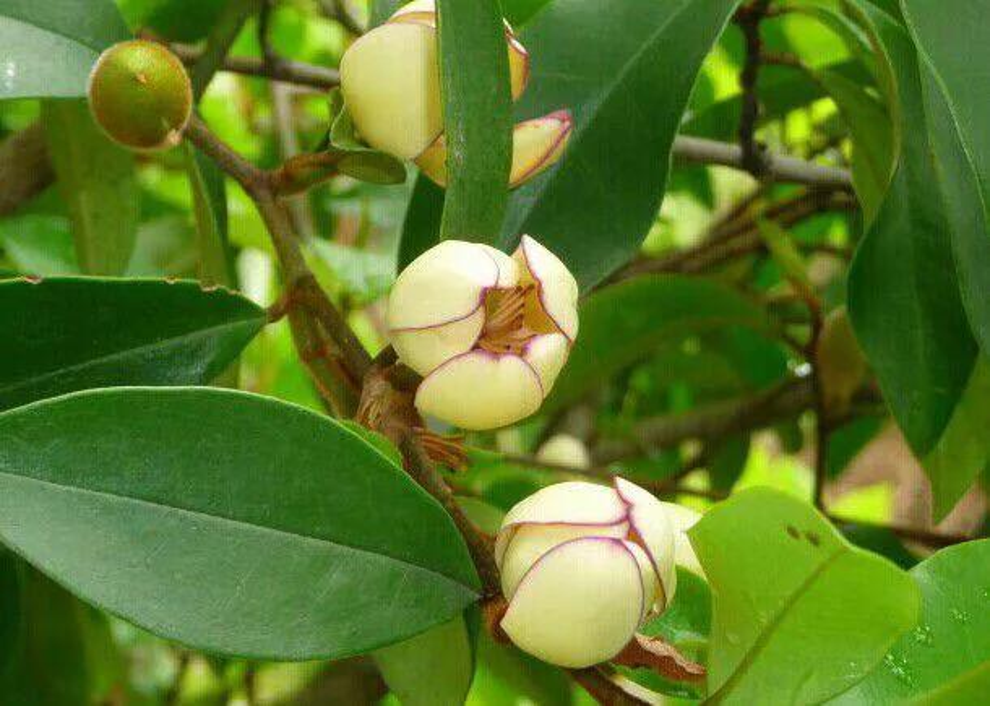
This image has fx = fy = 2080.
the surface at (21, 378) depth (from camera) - 10 in
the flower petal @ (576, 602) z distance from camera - 9 in
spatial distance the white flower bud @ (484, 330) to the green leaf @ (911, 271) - 3 in
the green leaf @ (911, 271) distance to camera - 12 in
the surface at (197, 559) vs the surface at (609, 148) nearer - The surface at (197, 559)
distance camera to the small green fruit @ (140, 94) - 10 in
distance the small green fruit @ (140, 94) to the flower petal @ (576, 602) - 3 in
